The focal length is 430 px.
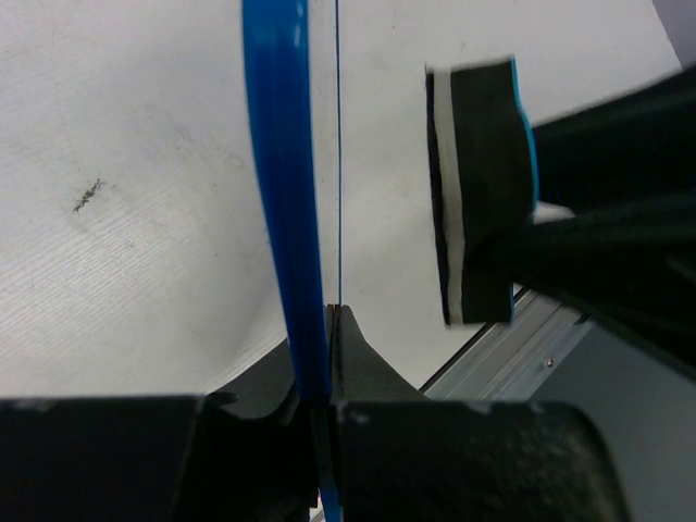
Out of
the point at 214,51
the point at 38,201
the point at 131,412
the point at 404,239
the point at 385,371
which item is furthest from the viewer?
the point at 404,239

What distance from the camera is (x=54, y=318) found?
11.32 inches

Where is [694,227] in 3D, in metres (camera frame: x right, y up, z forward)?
(0.072, 0.008, 0.088)

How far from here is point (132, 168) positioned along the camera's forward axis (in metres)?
0.311

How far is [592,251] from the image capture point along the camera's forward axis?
0.099 meters

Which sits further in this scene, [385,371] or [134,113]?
[134,113]

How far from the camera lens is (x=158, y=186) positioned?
31.7 centimetres

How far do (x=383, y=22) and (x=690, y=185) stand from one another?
1.249ft

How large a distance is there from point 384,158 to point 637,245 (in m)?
0.311

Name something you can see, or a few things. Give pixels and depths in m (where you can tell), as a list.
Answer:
- small blue foam eraser (480, 197): 0.093 m
- small flat whiteboard (276, 218)

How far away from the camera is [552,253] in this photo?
102mm

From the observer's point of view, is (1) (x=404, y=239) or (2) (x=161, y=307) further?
(1) (x=404, y=239)

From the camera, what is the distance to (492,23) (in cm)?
44.9

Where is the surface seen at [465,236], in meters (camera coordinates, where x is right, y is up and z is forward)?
(0.028, 0.007, 0.100)

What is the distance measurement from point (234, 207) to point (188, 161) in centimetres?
4.8

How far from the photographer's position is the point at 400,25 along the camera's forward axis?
1.330 feet

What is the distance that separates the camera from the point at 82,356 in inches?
11.51

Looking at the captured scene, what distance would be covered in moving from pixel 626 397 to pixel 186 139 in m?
0.544
